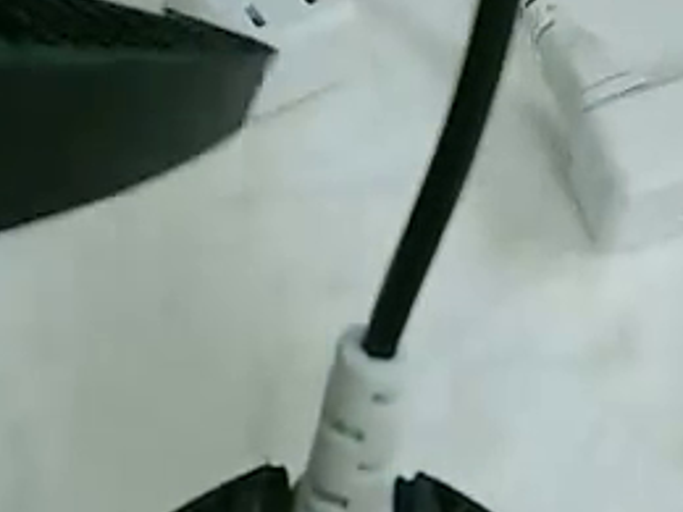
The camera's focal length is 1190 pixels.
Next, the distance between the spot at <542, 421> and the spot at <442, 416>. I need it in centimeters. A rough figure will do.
2 centimeters
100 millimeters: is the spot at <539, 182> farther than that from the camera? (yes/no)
yes
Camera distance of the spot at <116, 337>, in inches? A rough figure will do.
9 inches
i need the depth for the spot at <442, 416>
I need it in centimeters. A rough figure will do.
23 centimeters
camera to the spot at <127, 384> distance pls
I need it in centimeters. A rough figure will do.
23 centimeters
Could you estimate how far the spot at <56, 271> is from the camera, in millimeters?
247 millimeters
